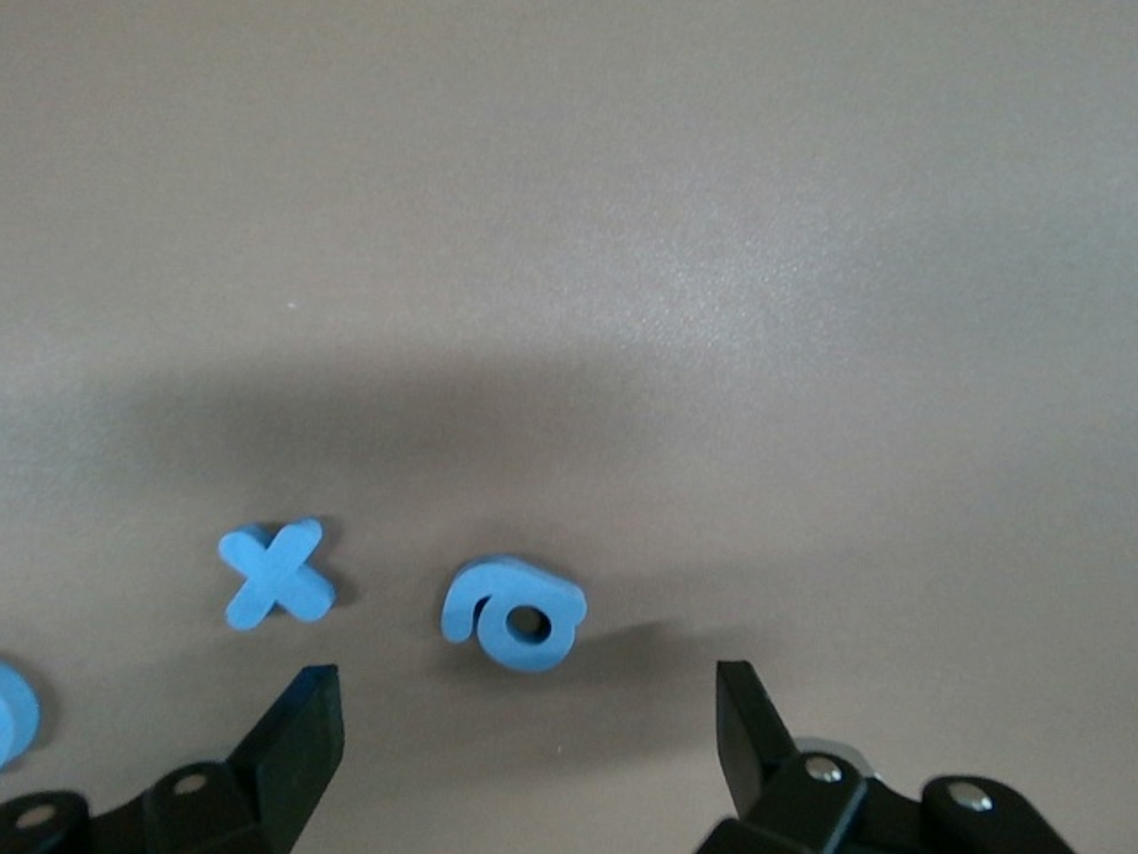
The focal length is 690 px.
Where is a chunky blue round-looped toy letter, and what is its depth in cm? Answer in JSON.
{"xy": [495, 586], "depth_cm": 16.8}
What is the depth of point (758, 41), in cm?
16.5
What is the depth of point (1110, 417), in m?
0.178
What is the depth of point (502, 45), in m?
0.163
